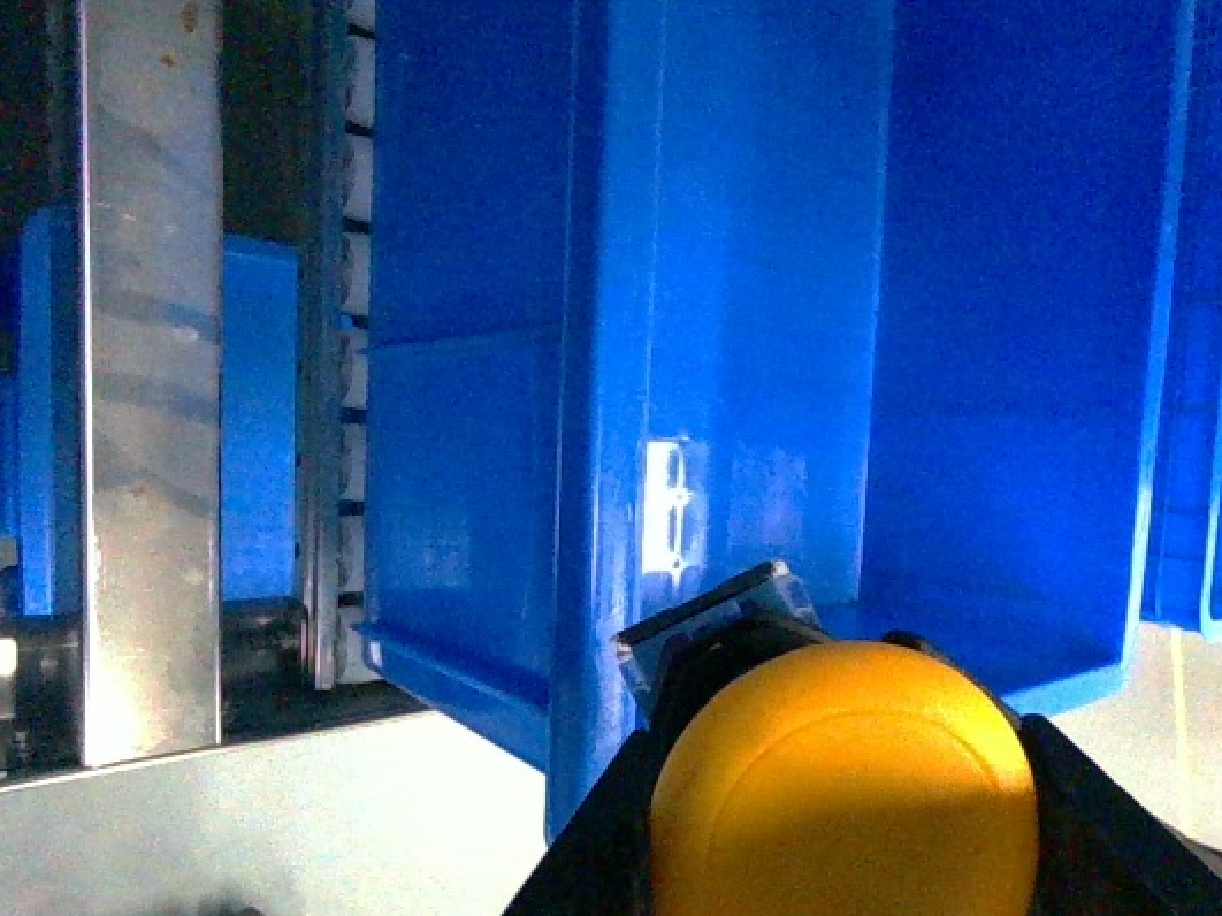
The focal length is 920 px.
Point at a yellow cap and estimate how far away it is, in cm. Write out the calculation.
Pixel: (845, 808)
Edge pixels: (652, 845), (1036, 845)
Apparent span = 1036 - 652 = 384 px
True span ≈ 3.5 cm
Distance = focal length × true span / apparent span = 920 × 3.5 / 384 = 8.4 cm
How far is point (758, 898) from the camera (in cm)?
8.0
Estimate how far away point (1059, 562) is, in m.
0.48
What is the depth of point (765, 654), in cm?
10.8
